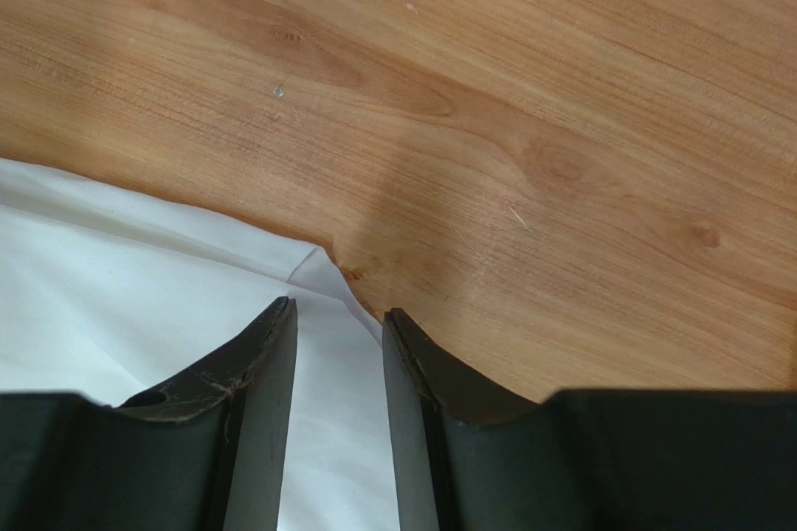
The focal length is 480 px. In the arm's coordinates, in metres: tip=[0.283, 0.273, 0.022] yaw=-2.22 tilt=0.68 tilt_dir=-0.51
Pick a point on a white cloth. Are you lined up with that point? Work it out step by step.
White cloth: pixel (115, 279)
Going straight down, the gripper lands at: (341, 312)
Error right in the image ≈ -0.079 m
Error up in the image ≈ 0.009 m
Image right, in the arm's axes = (cos(yaw), sin(yaw)) = (cos(-2.22), sin(-2.22)) = (-0.605, -0.797)
Image up, in the arm's axes = (-sin(yaw), cos(yaw)) = (0.797, -0.605)
Move = error right × image right + error up × image up = -0.079 × (-0.605, -0.797) + 0.009 × (0.797, -0.605) = (0.055, 0.058) m
Goal = tip + move = (0.283, 0.273) + (0.055, 0.058) = (0.338, 0.331) m
Length of the move = √(0.055² + 0.058²) = 0.080 m
Lined up (within 0.02 m)? 0.080 ≥ 0.02, so no
